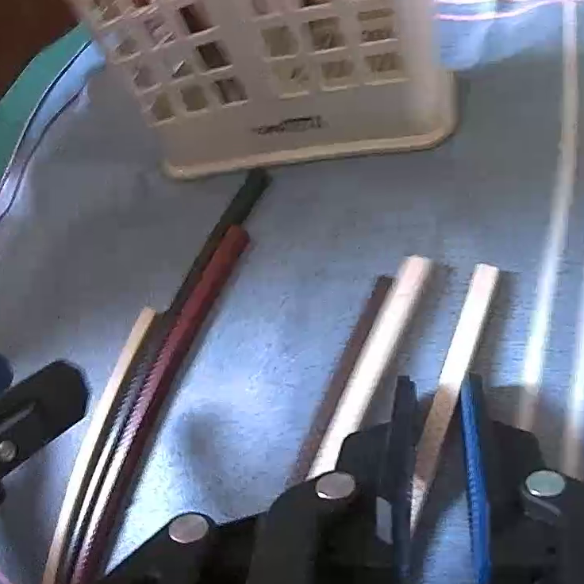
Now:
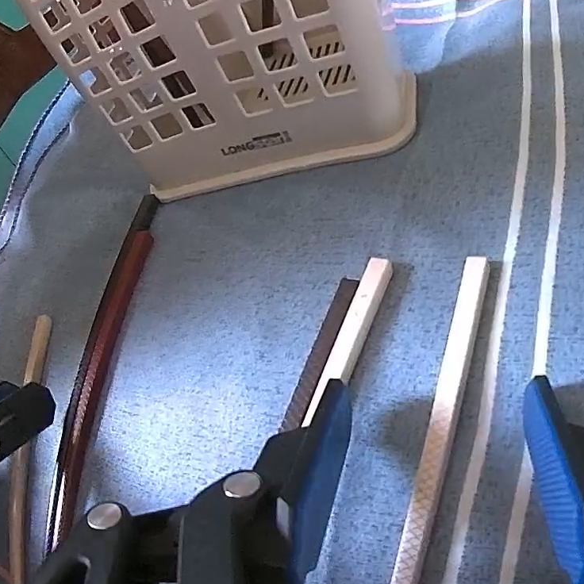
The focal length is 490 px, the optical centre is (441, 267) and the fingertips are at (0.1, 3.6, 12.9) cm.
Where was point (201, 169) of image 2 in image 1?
[224, 148]
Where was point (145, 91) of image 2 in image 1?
[175, 59]
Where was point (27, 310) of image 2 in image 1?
[24, 282]
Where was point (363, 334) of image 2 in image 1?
[400, 334]
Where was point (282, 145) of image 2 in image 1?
[313, 130]
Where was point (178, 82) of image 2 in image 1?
[214, 53]
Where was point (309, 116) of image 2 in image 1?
[346, 102]
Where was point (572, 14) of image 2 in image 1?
out of view
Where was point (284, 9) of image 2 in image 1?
out of view
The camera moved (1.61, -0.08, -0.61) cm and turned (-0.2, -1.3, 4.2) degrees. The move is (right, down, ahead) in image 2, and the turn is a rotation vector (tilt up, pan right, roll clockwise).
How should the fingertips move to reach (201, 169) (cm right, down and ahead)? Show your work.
In image 1: (224, 148)
Lens distortion: too large to triangulate
Depth by eye ≈ 19.8 cm
Right of the camera ≈ -10.8 cm
Down from the camera ≈ -4.4 cm
Offset = (right, down, depth) - fingertips = (-10.8, -4.4, 19.8) - (0.1, 3.6, 12.9) = (-10.9, -8.0, 6.9) cm
Would the fingertips close on that exact spot? no
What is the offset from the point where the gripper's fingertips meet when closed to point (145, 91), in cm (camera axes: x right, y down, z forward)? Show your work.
In image 1: (175, 59)
Lens distortion: too large to triangulate
Depth by eye ≈ 16.2 cm
Right of the camera ≈ -12.0 cm
Down from the camera ≈ -7.1 cm
Offset = (right, down, depth) - fingertips = (-12.0, -7.1, 16.2) - (0.1, 3.6, 12.9) = (-12.1, -10.7, 3.3) cm
Would the fingertips close on that exact spot? no
